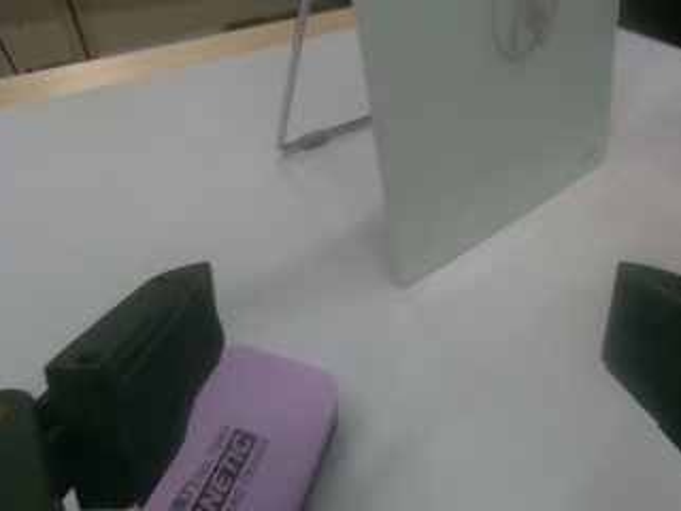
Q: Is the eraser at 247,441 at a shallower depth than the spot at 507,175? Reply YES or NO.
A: YES
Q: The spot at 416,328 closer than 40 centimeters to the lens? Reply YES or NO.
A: YES
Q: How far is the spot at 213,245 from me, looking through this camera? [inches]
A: 11 inches
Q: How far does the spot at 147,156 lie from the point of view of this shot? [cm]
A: 32 centimeters
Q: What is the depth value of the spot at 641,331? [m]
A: 0.08 meters
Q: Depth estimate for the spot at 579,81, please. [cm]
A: 29 centimeters
